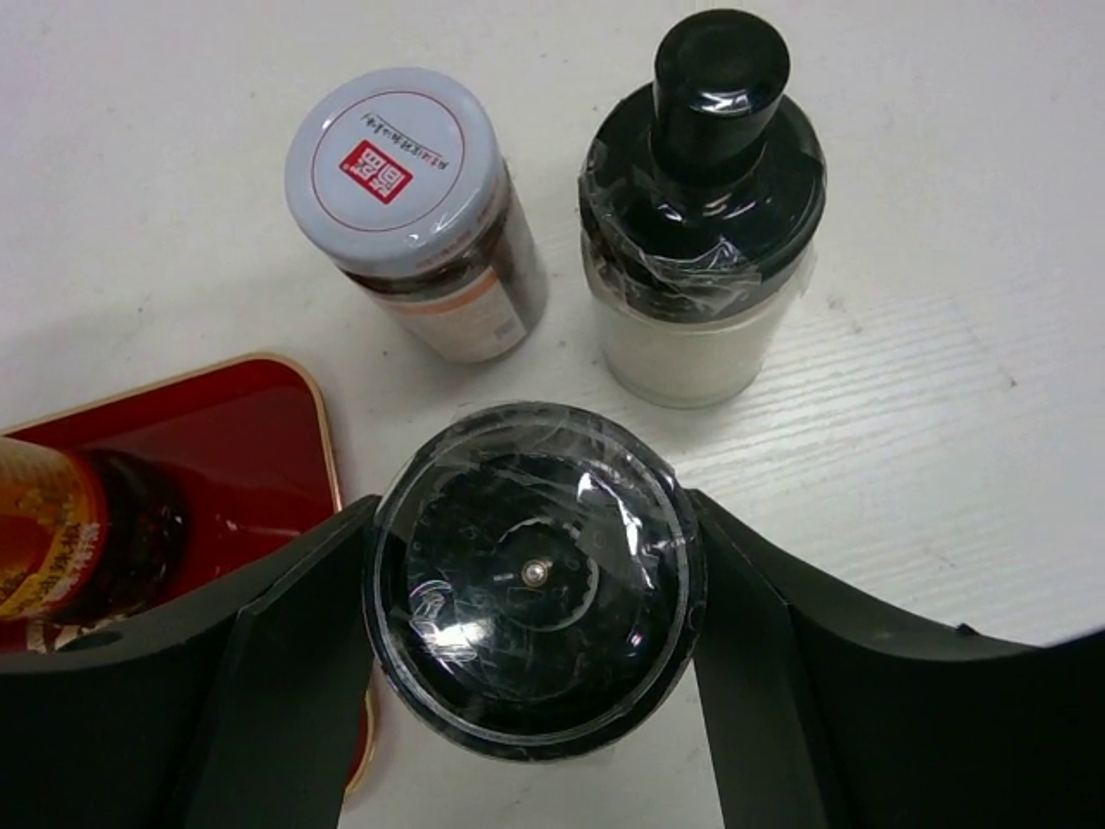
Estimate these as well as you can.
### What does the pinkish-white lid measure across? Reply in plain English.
The width of the pinkish-white lid is 6.0 cm.

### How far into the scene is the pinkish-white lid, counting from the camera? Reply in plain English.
The range from the camera to the pinkish-white lid is 18.6 cm.

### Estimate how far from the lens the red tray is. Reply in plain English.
Seen from the camera, the red tray lies at a depth of 27.9 cm.

